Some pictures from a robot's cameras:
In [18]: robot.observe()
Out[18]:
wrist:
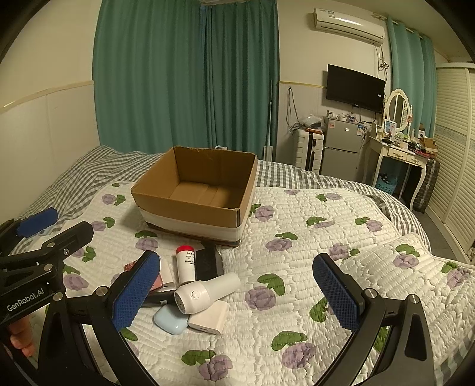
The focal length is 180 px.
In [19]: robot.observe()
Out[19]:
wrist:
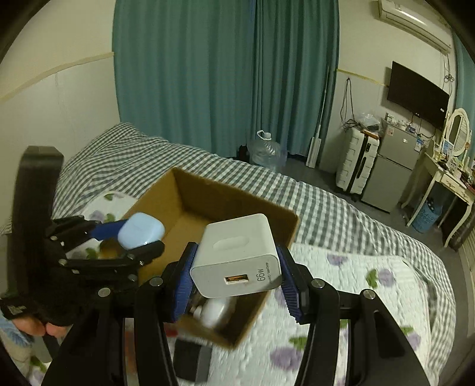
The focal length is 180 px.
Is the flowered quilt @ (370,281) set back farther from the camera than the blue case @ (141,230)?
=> Yes
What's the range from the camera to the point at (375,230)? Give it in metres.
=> 0.330 m
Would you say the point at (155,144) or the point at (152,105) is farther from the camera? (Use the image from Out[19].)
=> The point at (152,105)
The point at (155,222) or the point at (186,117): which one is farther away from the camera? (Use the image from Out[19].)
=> The point at (186,117)
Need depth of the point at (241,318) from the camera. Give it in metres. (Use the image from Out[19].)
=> 0.220 m
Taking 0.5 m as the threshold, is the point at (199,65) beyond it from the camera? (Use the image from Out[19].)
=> Yes
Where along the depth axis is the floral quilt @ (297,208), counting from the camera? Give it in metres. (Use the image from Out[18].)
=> 0.425 m
